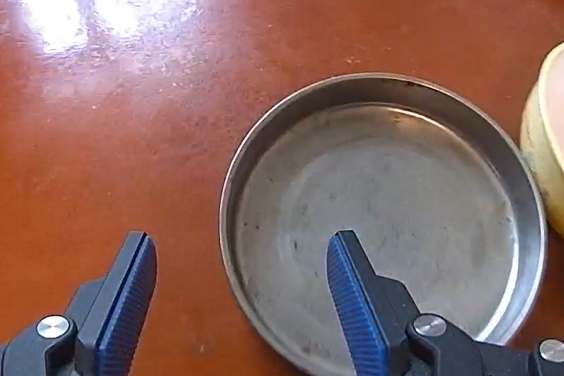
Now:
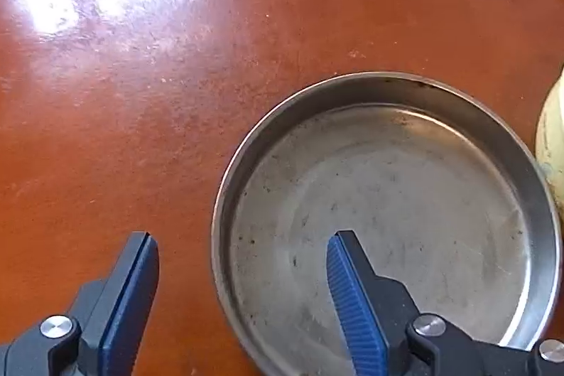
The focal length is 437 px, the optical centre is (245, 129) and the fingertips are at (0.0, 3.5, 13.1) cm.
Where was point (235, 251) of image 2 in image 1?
[241, 236]
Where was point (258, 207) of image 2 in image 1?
[261, 197]
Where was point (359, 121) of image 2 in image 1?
[355, 118]
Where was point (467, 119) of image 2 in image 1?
[455, 116]
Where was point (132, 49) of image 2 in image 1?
[145, 57]
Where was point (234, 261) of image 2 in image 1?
[239, 245]
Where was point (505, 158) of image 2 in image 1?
[492, 151]
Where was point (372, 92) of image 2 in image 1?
[365, 92]
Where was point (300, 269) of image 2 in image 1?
[300, 253]
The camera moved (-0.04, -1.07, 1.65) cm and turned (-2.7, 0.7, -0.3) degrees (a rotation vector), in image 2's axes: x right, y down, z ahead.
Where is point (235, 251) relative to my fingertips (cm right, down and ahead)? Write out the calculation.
Same point in image 1: (241, 236)
Lens distortion: small
Corrected for the turn = (241, 236) rotated by (2.7, -0.7, 0.3) degrees = (235, 214)
Parallax in y = 214 - 251 = -37 px
Pixels from centre = 214 - 129 = 85 px
Depth = (focal length · move down - pixels from centre · move ahead) / parallax = (437 · (-1.07) - 85 · 1.65) / (-37) = (-467.59 - 140.25) / (-37) = -607.84 / (-37) = 16.4 cm
Right of the camera = (x - centre x) · depth / focal length = (235 - 245) · 16.4 / 437 = -0.4 cm
Down from the camera = (y - centre y) · depth / focal length = (251 - 129) · 16.4 / 437 = 4.6 cm
Offset = (right, down, depth) - fingertips = (-0.4, 4.6, 16.4) - (0.0, 3.5, 13.1) = (-0.4, 1.1, 3.3) cm
Between the fingers? no
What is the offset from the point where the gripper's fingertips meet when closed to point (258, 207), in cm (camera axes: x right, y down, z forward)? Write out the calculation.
Same point in image 1: (261, 197)
Lens distortion: small
Corrected for the turn = (261, 197) rotated by (2.7, -0.7, 0.3) degrees = (255, 176)
Parallax in y = 176 - 207 = -31 px
Pixels from centre = 176 - 129 = 47 px
Depth = (focal length · move down - pixels from centre · move ahead) / parallax = (437 · (-1.07) - 47 · 1.65) / (-31) = (-467.59 - 77.55) / (-31) = -545.14 / (-31) = 17.6 cm
Right of the camera = (x - centre x) · depth / focal length = (258 - 245) · 17.6 / 437 = 0.5 cm
Down from the camera = (y - centre y) · depth / focal length = (207 - 129) · 17.6 / 437 = 3.1 cm
Offset = (right, down, depth) - fingertips = (0.5, 3.1, 17.6) - (0.0, 3.5, 13.1) = (0.5, -0.4, 4.5) cm
Between the fingers? no
